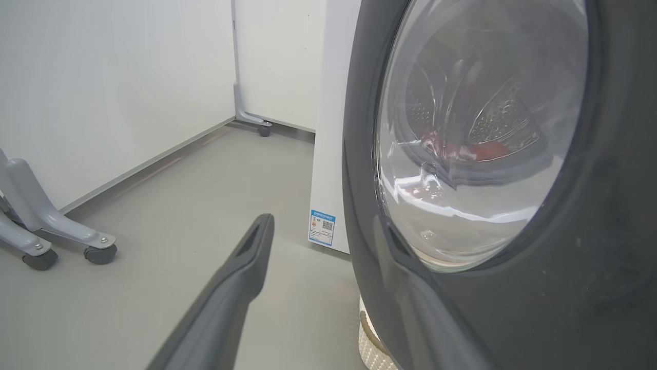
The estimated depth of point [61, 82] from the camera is 21.1in.
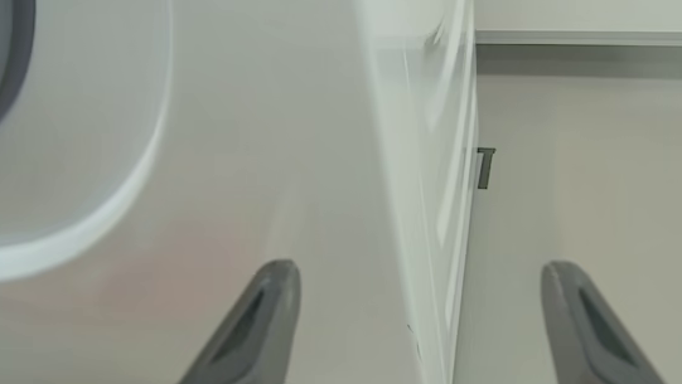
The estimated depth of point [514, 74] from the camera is 33.5in.
